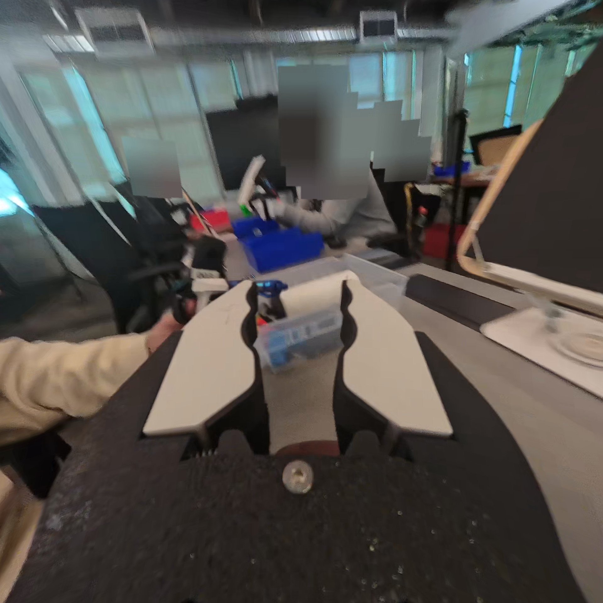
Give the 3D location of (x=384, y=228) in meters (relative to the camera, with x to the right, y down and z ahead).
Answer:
(0.449, -0.394, 1.372)

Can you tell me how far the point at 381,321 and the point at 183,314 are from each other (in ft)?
1.096

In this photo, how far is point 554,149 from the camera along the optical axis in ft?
1.095

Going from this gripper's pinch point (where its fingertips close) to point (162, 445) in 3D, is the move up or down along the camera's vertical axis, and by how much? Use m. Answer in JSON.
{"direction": "down", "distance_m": 0.043}

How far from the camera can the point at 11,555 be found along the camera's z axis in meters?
0.274

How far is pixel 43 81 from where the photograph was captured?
11.719 ft

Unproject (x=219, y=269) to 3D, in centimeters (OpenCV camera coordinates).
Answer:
(-13.1, -5.0, 40.3)

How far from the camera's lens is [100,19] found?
2.940m

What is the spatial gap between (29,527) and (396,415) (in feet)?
1.612

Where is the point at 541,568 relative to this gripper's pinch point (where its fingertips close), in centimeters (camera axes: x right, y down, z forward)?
(4.0, 5.4, -10.2)

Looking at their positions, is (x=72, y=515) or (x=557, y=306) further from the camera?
(x=557, y=306)

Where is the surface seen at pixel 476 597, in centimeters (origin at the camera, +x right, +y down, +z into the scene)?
(2.5, 4.3, 3.7)

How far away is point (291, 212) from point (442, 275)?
0.769 metres

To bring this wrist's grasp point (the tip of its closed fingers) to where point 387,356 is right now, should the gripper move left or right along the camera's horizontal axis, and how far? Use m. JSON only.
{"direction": "right", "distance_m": 0.028}

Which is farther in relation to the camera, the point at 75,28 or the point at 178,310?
the point at 75,28

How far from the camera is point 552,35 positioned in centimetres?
453.8

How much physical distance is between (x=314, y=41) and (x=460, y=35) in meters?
2.837

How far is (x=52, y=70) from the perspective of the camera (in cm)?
354.9

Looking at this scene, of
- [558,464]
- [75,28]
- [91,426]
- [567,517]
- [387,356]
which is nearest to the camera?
[91,426]

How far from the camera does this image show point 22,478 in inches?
15.61

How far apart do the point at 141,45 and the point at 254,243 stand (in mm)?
4019

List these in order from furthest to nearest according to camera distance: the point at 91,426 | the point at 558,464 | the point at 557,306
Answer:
1. the point at 557,306
2. the point at 558,464
3. the point at 91,426

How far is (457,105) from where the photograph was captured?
0.894 meters

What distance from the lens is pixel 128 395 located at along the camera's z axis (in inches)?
2.69

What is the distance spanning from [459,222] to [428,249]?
63.8 centimetres

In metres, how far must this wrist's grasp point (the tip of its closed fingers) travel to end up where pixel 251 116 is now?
4.062

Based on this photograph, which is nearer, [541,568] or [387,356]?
[541,568]
